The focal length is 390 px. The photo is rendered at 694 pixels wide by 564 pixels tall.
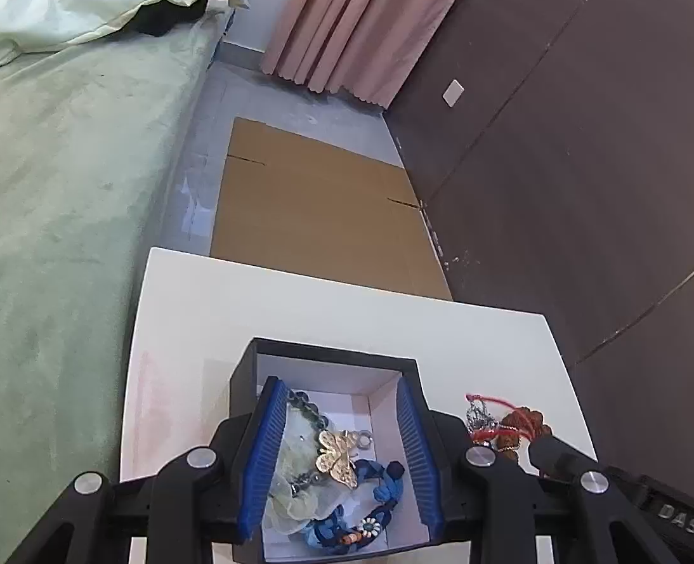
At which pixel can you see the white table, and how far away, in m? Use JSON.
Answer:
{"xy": [189, 307], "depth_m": 0.256}

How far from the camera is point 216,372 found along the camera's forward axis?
0.779 feet

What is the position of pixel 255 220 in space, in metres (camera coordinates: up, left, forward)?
(0.160, 0.238, 0.986)

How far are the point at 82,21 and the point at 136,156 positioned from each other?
30.8cm

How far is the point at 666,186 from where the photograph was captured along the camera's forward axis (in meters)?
0.576

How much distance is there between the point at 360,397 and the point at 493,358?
0.549 ft

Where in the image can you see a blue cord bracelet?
(386, 490)

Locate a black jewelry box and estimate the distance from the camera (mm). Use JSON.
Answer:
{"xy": [323, 355], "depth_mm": 222}

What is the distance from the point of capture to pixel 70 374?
19.0 centimetres

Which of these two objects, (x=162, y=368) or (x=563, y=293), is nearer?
(x=162, y=368)

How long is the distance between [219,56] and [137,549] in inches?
69.31

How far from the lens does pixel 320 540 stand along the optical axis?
7.02 inches

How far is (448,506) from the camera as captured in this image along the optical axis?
0.068 meters

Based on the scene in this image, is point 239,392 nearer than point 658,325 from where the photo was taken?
Yes

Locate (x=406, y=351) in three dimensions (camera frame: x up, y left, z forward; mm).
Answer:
(-59, -50, 325)

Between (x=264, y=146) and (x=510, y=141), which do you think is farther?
(x=264, y=146)

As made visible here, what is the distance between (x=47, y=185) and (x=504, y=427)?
451 millimetres

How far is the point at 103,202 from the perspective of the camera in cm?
27.4

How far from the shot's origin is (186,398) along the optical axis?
218 mm

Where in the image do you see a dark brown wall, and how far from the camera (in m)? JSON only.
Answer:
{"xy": [628, 153], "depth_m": 0.664}

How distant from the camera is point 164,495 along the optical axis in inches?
2.48
